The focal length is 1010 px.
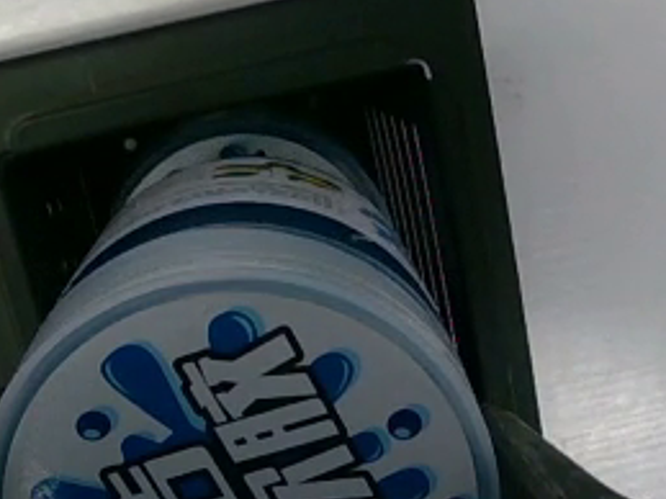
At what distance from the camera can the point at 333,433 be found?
0.390 ft

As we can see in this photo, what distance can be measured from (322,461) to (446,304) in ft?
0.256

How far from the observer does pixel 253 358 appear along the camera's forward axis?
0.381 ft

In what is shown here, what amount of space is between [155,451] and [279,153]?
6.5 centimetres

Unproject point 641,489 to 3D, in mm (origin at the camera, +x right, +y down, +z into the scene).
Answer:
(104, 82, 343)

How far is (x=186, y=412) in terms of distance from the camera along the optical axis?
11.7cm

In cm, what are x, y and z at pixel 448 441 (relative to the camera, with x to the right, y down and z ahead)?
(1.4, 2.3, 12.0)

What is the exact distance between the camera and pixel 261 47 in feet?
0.568

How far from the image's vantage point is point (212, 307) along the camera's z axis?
0.114m

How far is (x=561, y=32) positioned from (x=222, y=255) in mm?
218

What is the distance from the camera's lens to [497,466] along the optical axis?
0.399 ft

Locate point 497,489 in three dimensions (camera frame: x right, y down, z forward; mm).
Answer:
(20, 29, 121)

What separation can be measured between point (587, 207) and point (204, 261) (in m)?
0.226

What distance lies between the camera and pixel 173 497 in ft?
0.393

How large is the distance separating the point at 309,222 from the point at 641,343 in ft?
0.744

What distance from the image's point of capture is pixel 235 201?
13.6 centimetres

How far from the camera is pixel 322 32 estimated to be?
174 millimetres
